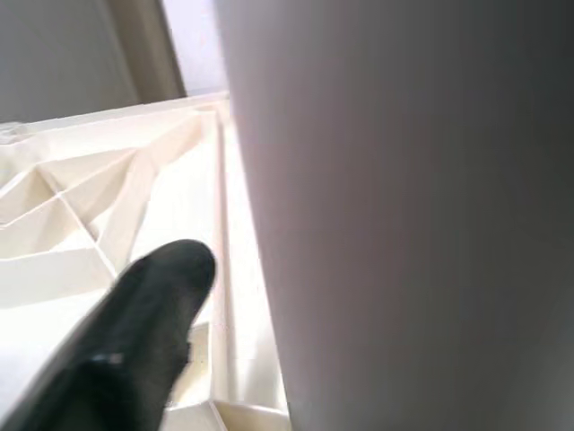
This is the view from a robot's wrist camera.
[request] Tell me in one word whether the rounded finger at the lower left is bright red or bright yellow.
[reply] Black
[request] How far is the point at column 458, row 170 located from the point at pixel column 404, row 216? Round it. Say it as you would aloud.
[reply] one centimetre
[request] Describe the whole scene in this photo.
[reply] A close-up view shows a pale, off-white structure with raised ribs forming triangular and boxy compartments. A dark, rounded finger reaches in from the lower left. A large, smooth, blurry grey surface fills most of the right side.
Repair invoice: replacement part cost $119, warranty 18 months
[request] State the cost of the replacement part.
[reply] $119
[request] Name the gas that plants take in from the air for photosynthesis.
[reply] Carbon dioxide
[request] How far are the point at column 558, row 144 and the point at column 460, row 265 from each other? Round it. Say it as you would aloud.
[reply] two centimetres
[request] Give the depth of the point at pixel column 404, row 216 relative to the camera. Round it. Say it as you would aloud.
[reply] five centimetres
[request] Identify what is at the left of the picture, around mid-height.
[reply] It is a whitish ribbed structure with triangular compartments.
